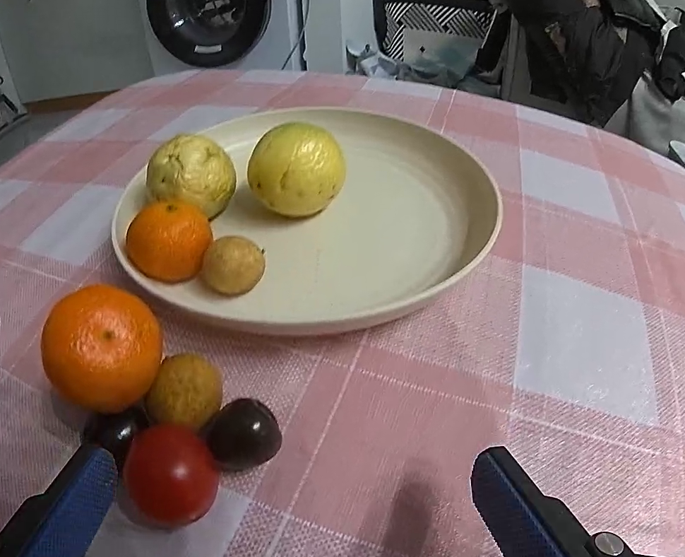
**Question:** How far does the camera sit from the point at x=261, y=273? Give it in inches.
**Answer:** 7.6 in

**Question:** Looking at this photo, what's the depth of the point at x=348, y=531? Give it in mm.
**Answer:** 122 mm

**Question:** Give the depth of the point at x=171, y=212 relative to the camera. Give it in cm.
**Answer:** 18.6 cm

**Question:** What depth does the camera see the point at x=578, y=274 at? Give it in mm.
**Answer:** 215 mm

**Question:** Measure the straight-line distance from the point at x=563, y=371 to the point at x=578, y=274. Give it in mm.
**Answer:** 71 mm

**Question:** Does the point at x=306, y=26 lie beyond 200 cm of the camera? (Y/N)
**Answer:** N

